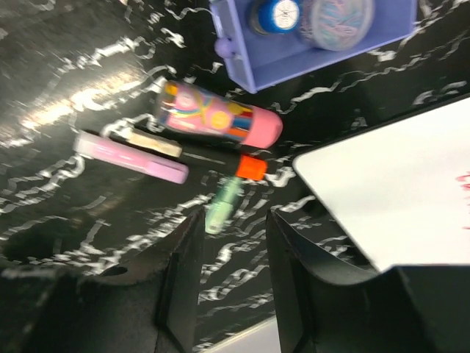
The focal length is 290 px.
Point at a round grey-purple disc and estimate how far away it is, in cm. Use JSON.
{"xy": [338, 18], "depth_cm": 26.6}
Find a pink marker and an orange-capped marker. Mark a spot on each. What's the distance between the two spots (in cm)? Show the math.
Pink marker: pixel (132, 158), depth ≈ 30.9 cm
Orange-capped marker: pixel (252, 168), depth ≈ 34.8 cm
Difference across the image ≈ 13.1 cm
Depth difference = 34.8 - 30.9 = 3.9 cm
Total distance = √(difference across the image² + depth difference²) = √(13.1² + 3.9²) = 13.7 cm
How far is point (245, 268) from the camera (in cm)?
43.8
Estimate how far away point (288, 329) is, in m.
0.083
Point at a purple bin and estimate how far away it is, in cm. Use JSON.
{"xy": [308, 51], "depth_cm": 30.6}
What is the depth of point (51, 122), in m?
0.287
